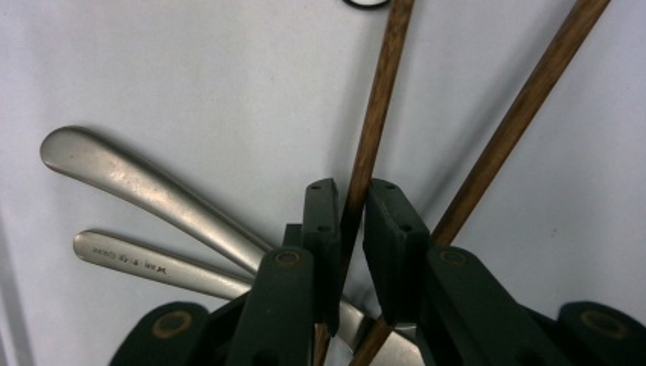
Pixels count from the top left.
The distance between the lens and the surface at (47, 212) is 5.0 in.
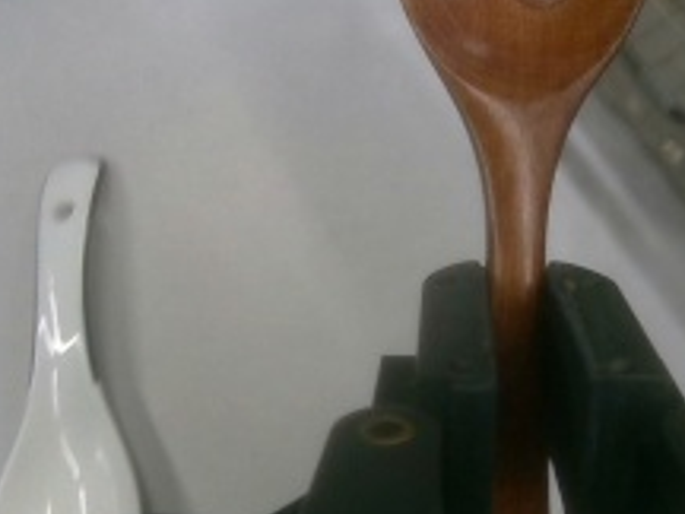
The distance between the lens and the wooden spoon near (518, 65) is 3.1 in.
